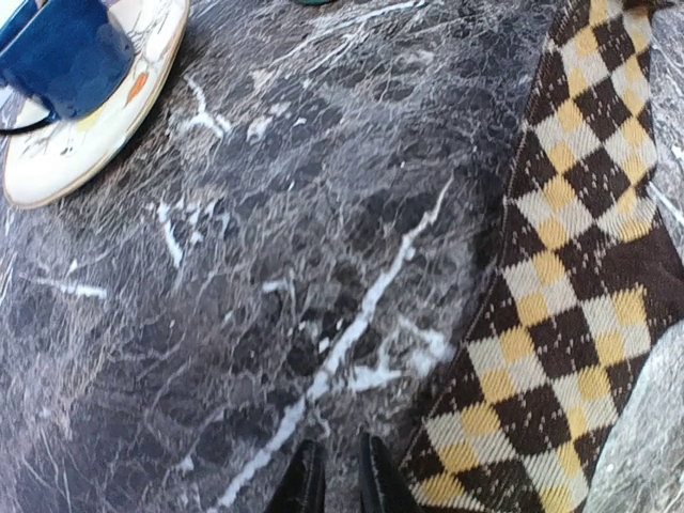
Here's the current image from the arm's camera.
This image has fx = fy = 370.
**At what distance from the camera does the point at (336, 304) appear (metres)?**
0.145

**What's the range from the camera to the point at (589, 278) (metres)?**
0.117

**Please compute the straight-line distance between the point at (336, 304) and the point at (82, 160). [metres]**
0.188

**Let me check the distance from the point at (135, 251) to the point at (483, 140). [metres]**
0.182

**Say how much deeper the point at (135, 251) sits than the point at (483, 140). [metres]**
0.031

**For the log: distance between the point at (208, 103) and the point at (589, 278) (metres)?**
0.210

**Check: the point at (227, 55) nearer than 0.4 meters to camera?**
yes

**Tell me the distance from the viewpoint to the point at (208, 103). [metres]**
0.192

